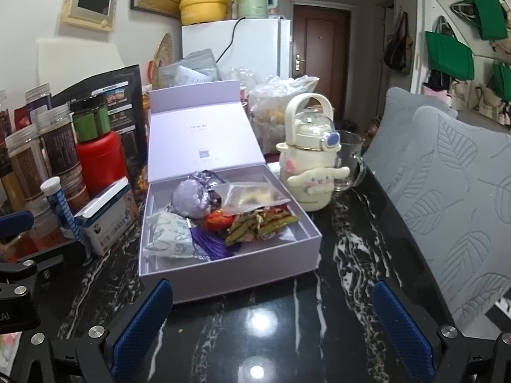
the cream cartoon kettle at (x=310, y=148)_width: 3.9 in
